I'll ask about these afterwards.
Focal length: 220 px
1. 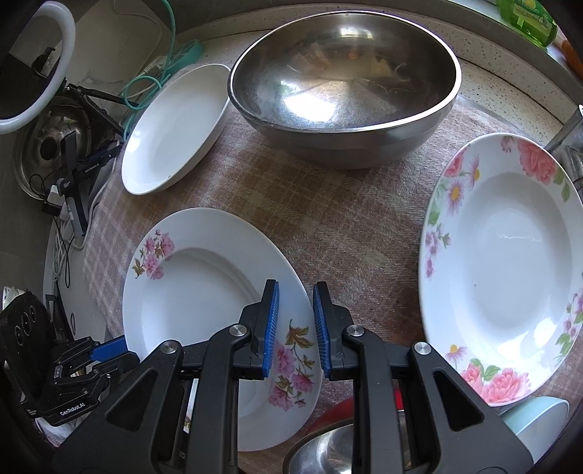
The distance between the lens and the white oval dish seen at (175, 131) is 9.3 in.
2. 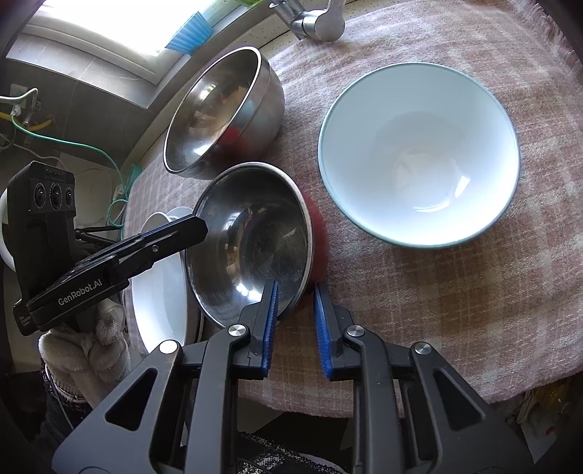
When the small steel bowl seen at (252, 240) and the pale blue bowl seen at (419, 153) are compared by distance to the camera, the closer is the pale blue bowl.
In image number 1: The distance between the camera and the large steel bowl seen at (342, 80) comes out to 5.2 in.
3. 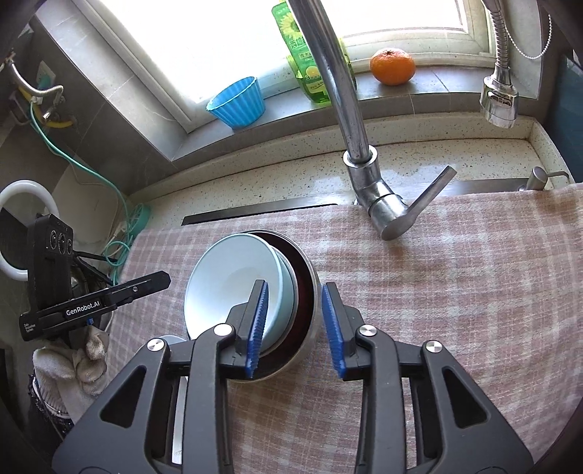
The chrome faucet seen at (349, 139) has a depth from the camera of 7.4 in.
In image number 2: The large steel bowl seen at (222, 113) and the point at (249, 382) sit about 11.4 in from each other.
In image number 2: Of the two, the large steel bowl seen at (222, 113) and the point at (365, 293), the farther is the large steel bowl seen at (222, 113).
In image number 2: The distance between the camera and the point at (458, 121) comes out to 3.6 in.
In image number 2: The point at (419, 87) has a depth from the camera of 3.9 in.
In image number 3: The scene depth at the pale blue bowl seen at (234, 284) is 7.6 in.
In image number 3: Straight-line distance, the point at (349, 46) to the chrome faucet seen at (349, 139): 12.5 in.
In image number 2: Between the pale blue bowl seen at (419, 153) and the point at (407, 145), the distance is 0.3 in.
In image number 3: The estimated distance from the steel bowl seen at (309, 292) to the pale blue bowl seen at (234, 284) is 2.8 in.
